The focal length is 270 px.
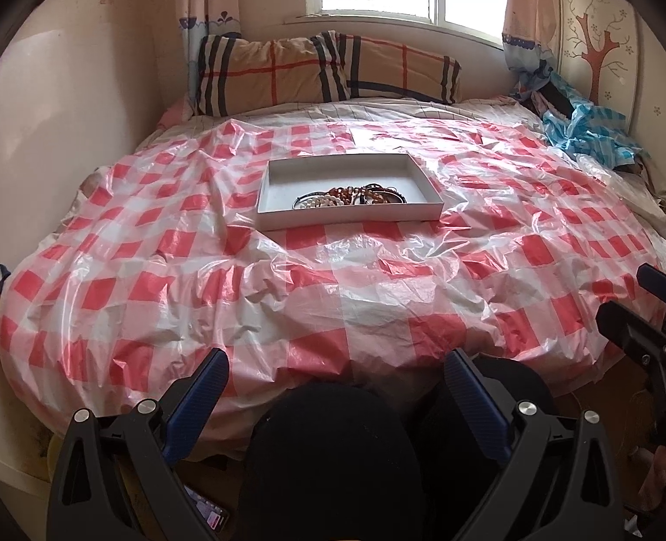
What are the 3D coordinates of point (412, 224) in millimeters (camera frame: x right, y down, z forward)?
(125, -73, 406)

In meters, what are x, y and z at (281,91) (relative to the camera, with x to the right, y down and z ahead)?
(-0.205, -0.715, 0.882)

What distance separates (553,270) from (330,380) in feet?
1.14

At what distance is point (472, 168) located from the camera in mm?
512

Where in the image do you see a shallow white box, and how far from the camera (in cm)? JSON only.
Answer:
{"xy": [276, 184], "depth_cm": 49.0}

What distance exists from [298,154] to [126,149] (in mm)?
785

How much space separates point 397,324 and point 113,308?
33.9 centimetres

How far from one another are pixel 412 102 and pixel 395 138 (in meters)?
0.40

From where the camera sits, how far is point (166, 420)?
6.3 cm

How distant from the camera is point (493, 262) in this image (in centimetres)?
31.0

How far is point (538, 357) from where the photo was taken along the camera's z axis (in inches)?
8.59

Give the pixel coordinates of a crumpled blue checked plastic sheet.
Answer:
(585, 132)

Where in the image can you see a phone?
(211, 510)

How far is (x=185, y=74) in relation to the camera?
2.938 feet

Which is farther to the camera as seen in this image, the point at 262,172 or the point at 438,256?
the point at 262,172

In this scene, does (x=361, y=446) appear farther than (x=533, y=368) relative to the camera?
No

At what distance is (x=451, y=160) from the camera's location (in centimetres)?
53.8

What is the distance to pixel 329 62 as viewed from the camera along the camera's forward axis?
0.87 meters

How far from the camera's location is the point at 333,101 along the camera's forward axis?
0.95 meters

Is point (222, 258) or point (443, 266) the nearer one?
point (443, 266)
